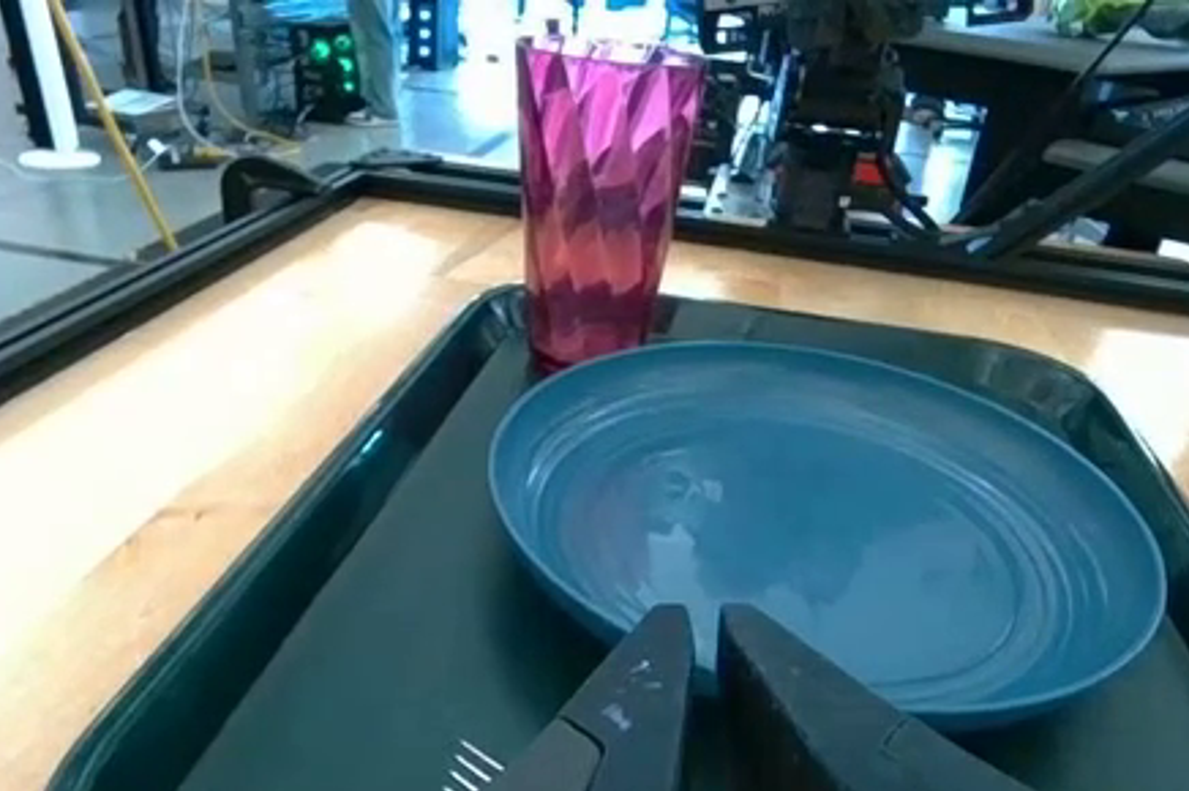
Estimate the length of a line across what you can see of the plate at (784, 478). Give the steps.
True size ≈ 25.4 cm
Opposite edges: (490, 468), (1164, 591)
Size in pixels = sqrt((1164 - 490)^2 + (591 - 468)^2) = 685 px
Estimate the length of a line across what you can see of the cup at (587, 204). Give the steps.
True size ≈ 7.6 cm
Opposite edges: (522, 204), (674, 204)
Size in pixels = 674 - 522 = 152 px
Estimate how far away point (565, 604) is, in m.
0.289
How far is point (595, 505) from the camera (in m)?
0.371
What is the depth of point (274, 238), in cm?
61.8
